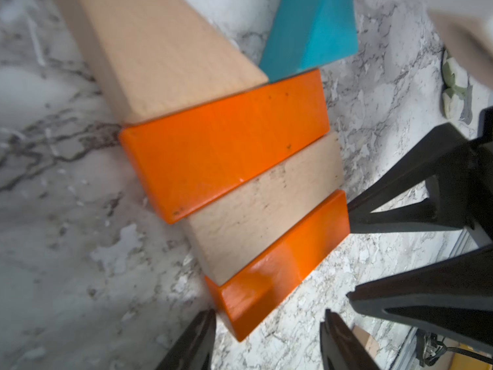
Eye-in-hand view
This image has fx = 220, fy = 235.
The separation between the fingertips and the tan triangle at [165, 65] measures 0.094 meters.
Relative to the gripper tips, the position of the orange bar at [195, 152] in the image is higher.
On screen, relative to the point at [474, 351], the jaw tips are higher.
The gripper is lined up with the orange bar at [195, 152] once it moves 0.022 meters to the left and 0.068 meters up.
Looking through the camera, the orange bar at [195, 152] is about 0.069 meters away.
